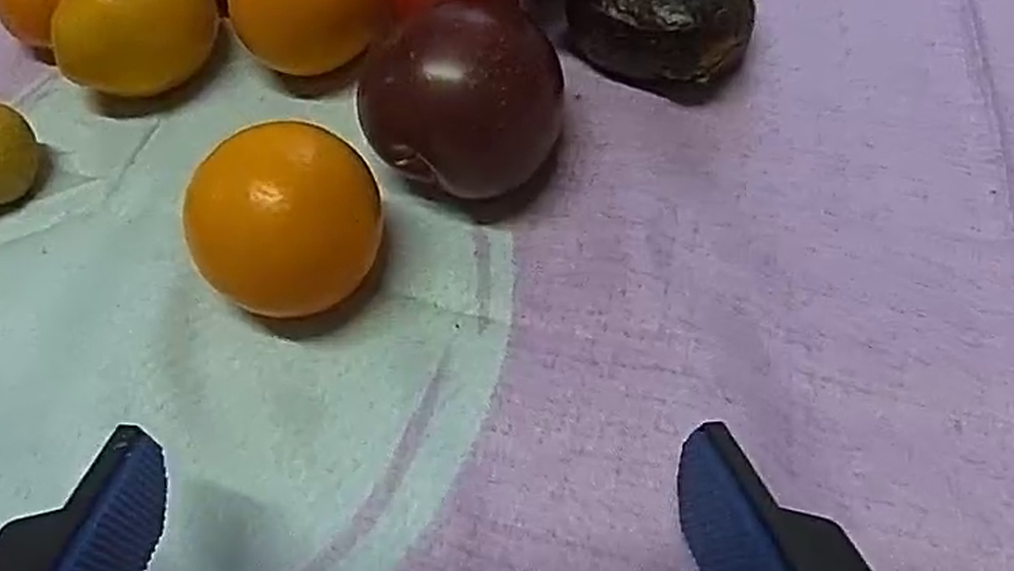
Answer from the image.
Let's figure out how wide the smooth orange fruit is.
A: 7 cm B: 4 cm
Answer: B: 4 cm
Tell me the distance from the viewpoint to the smooth orange fruit.
A: 4 cm B: 14 cm C: 8 cm D: 3 cm
Answer: B: 14 cm
